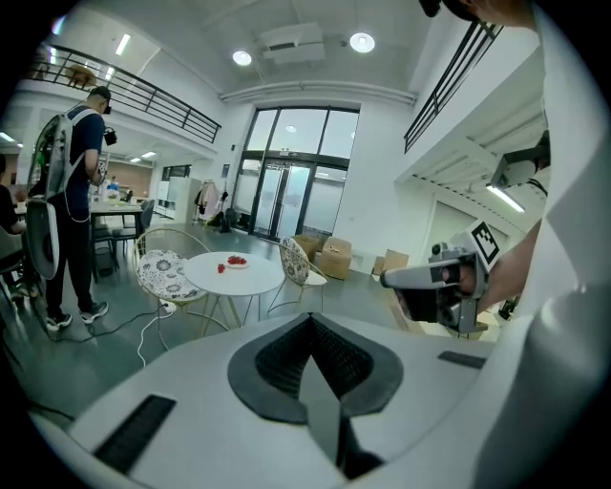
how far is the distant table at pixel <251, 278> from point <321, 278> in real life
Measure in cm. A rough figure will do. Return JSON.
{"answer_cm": 73}
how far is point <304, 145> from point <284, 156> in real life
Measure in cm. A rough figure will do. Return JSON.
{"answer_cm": 67}
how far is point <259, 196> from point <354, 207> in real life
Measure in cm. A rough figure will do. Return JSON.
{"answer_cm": 285}
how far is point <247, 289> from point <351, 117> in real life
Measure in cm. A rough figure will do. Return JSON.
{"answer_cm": 505}
